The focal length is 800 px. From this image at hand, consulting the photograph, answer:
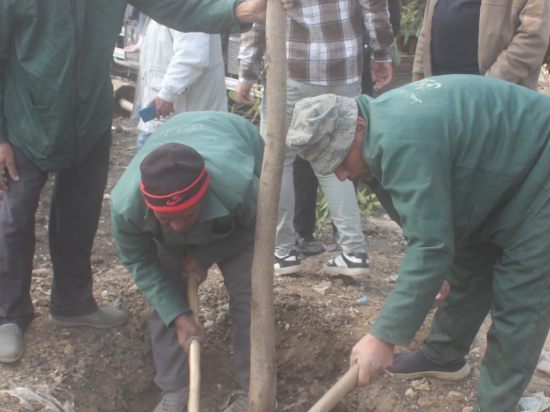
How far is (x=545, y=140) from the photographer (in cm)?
271

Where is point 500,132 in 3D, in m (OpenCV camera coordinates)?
(0.75, -0.24, 2.70)

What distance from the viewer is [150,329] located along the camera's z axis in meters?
3.95

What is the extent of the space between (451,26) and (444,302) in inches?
57.2

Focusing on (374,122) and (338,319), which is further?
(338,319)

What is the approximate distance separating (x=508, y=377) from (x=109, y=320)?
6.75 ft

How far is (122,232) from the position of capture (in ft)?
10.5

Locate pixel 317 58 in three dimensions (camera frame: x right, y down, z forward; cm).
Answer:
(22, -77, 417)

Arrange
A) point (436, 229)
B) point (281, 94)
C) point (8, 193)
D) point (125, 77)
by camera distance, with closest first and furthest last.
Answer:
point (436, 229), point (281, 94), point (8, 193), point (125, 77)

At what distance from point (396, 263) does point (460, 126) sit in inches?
96.8

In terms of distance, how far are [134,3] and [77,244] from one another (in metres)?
1.18

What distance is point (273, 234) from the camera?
10.4ft

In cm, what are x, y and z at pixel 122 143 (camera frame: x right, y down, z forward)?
(-155, -64, 813)

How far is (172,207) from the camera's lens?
287cm

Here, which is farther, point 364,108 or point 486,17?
point 486,17

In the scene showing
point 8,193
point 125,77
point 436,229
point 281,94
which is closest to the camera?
point 436,229

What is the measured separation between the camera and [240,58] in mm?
4467

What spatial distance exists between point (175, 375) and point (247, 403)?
36 cm

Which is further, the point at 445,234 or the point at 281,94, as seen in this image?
the point at 281,94

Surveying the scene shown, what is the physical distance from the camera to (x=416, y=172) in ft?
8.19

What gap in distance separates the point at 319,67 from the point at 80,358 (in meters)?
1.89

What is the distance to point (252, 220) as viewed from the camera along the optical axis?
3.39 metres

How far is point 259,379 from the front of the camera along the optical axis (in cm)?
336
